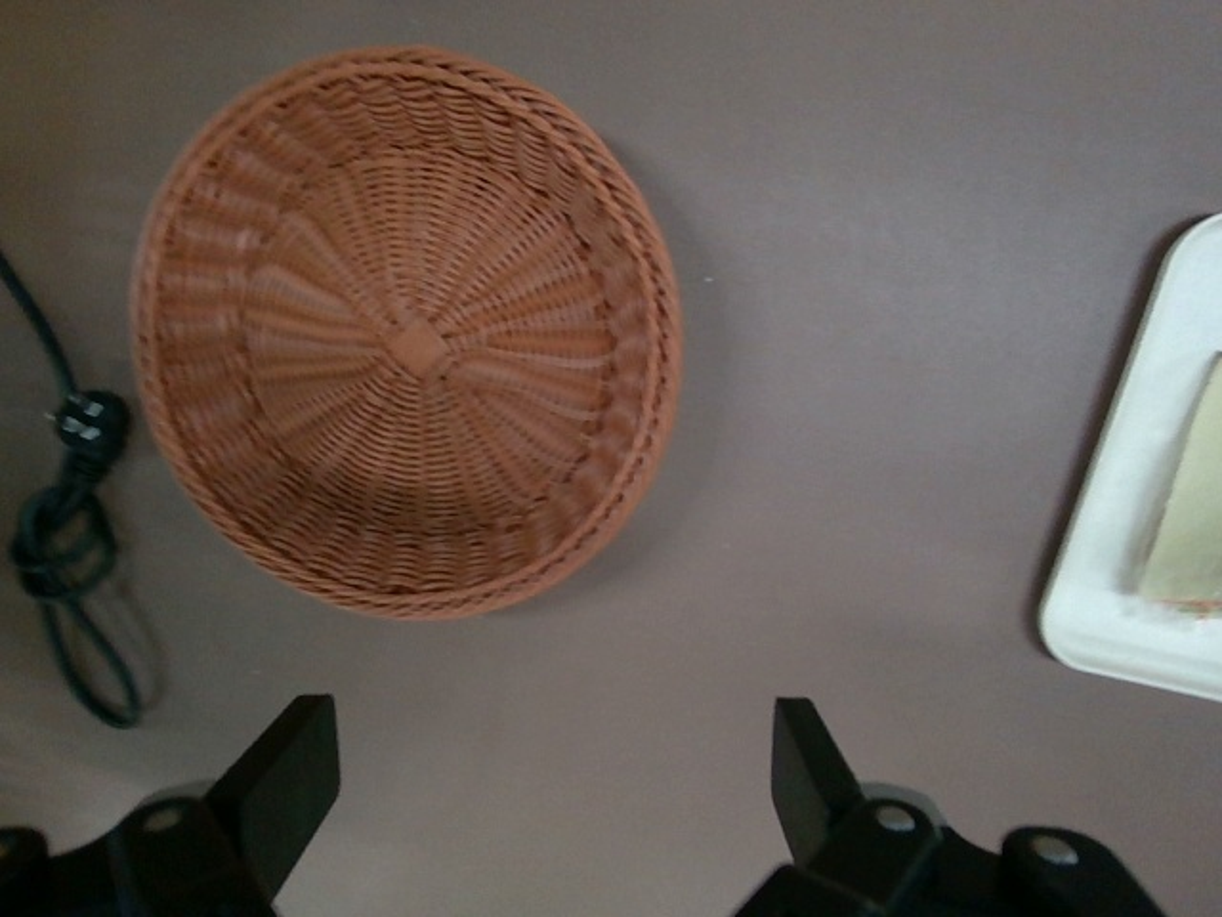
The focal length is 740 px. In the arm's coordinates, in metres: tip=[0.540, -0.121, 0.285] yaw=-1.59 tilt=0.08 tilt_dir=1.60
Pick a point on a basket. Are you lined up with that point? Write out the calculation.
Basket: pixel (405, 297)
Going straight down, the gripper lands at: (624, 495)
Offset right in the image ≈ -0.125 m
Offset up in the image ≈ 0.106 m
Image right, in the arm's axes = (cos(yaw), sin(yaw)) = (cos(-1.59), sin(-1.59)) = (-0.019, -1.000)
Image up, in the arm's axes = (-sin(yaw), cos(yaw)) = (1.000, -0.019)
Move = offset right * image right + offset up * image up = -0.125 * (-0.019, -1.000) + 0.106 * (1.000, -0.019) = (0.108, 0.123) m
New position = tip + move = (0.540, -0.121) + (0.108, 0.123) = (0.648, 0.002) m
Length of the move = sqrt(0.108^2 + 0.123^2) = 0.164 m
Lined up (within 0.02 m)? 0.164 >= 0.02, so no
